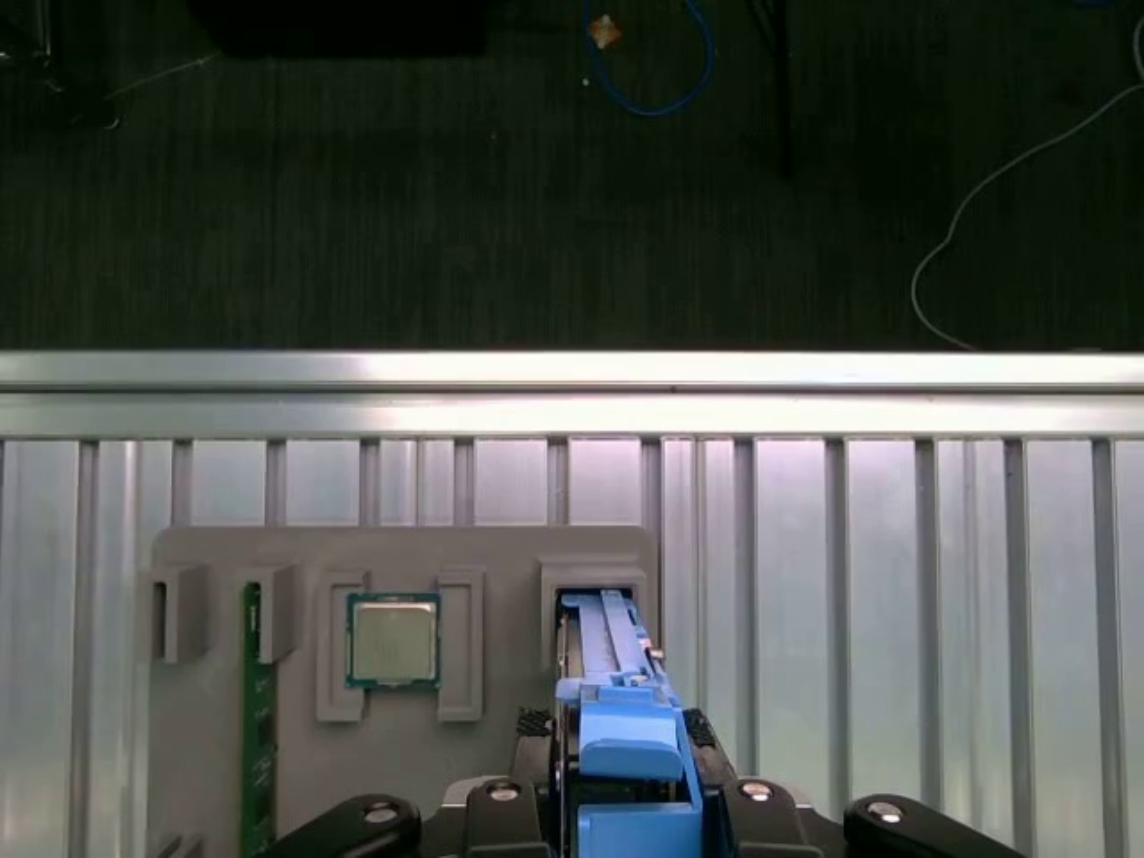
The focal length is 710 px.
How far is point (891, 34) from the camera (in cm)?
116.6
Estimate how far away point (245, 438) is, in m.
0.30
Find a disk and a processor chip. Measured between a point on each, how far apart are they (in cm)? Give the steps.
Disk: pixel (608, 664), depth ≈ 18.0 cm
Processor chip: pixel (390, 640), depth ≈ 27.4 cm
Gap across the image ≈ 8.3 cm
Depth gap = 27.4 - 18.0 = 9.4 cm
Total distance = sqrt(gap across the image^2 + depth gap^2) = sqrt(8.3^2 + 9.4^2) = 12.5 cm
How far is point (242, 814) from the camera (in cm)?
26.0
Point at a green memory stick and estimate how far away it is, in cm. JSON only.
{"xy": [256, 717], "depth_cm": 26.7}
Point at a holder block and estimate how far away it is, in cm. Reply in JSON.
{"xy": [217, 556], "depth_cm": 28.5}
